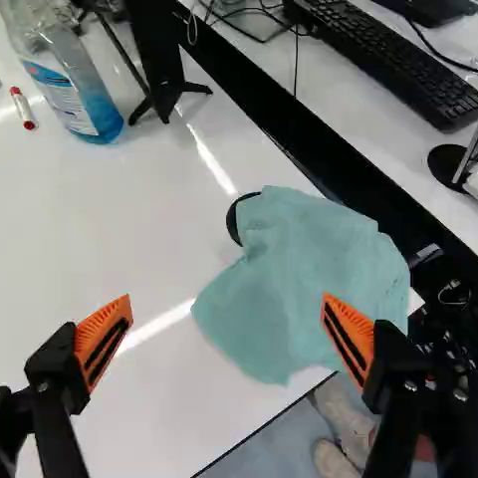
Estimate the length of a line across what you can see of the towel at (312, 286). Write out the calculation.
Actual size ≈ 20.7 cm
Edge pixels: (271, 383), (347, 208)
Apparent size = √((347 - 271)² + (383 - 208)²) = 191 px
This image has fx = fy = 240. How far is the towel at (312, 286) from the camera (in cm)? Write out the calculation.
Distance = focal length · actual size / apparent size = 240 · 20.7 / 191 = 26.0 cm
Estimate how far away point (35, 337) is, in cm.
26.6
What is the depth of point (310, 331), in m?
0.232
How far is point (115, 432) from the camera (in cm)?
22.8
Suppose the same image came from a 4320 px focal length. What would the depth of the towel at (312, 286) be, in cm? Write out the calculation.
Distance = focal length · actual size / apparent size = 4320 · 20.7 / 191 = 468.2 cm
